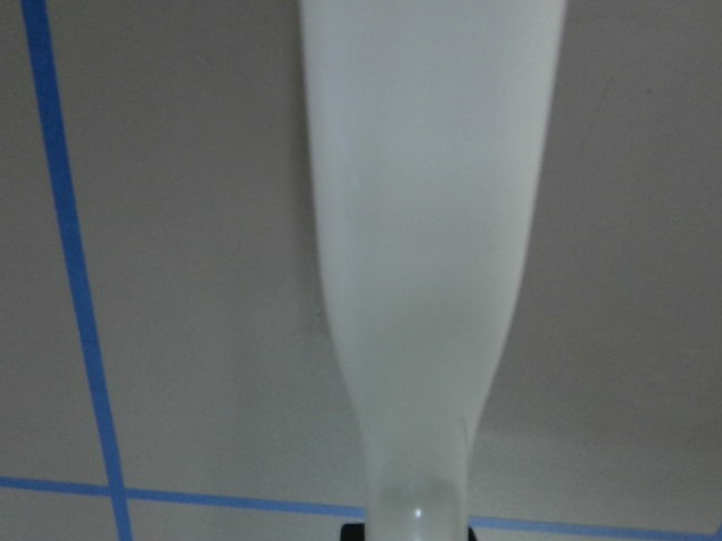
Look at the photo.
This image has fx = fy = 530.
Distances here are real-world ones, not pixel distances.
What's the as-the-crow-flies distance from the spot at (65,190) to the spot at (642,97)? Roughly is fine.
26 centimetres
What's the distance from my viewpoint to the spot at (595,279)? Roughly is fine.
26 centimetres
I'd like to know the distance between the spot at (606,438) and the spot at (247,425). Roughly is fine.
21 centimetres
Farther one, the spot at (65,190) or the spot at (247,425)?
The spot at (247,425)
